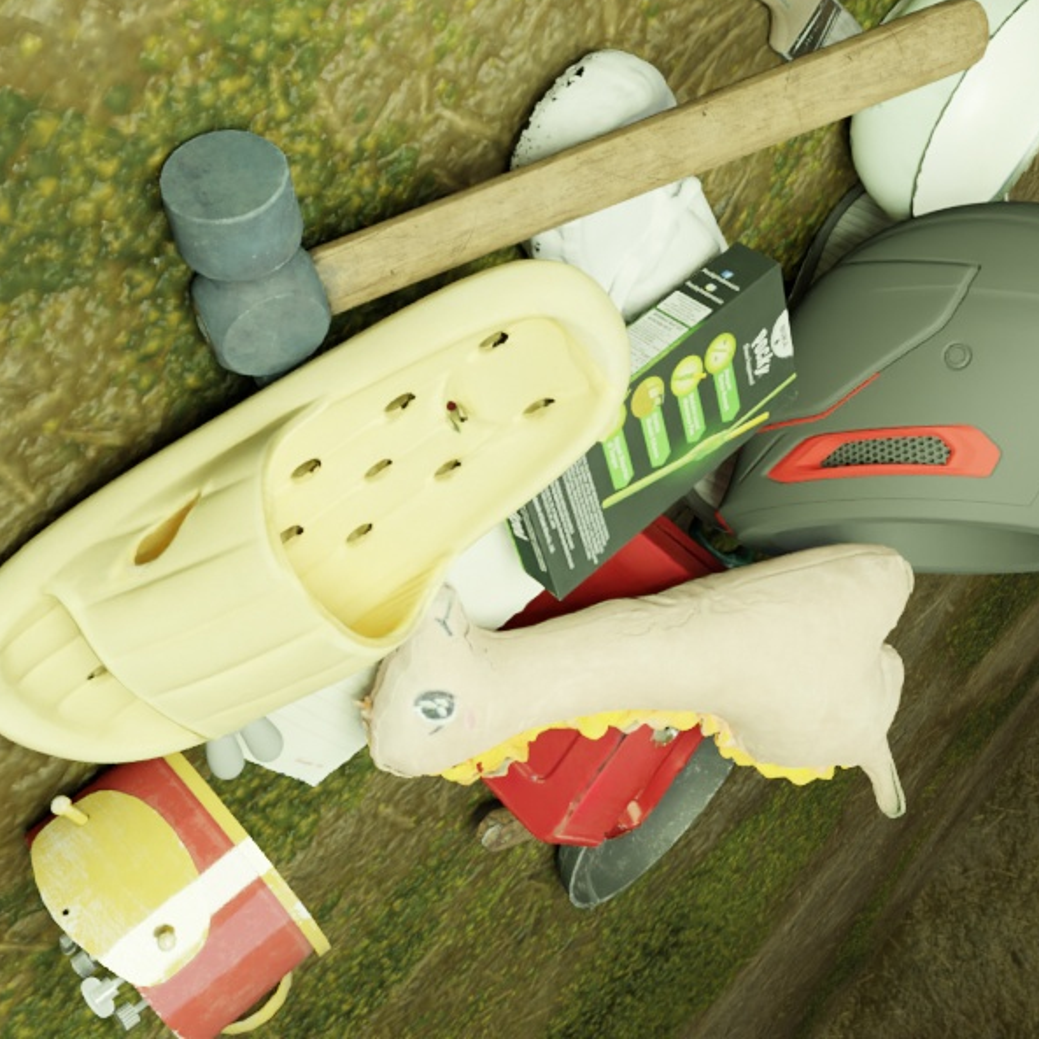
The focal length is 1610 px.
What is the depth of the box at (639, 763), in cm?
83.6
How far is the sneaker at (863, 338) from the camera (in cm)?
93.6
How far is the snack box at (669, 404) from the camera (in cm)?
67.5
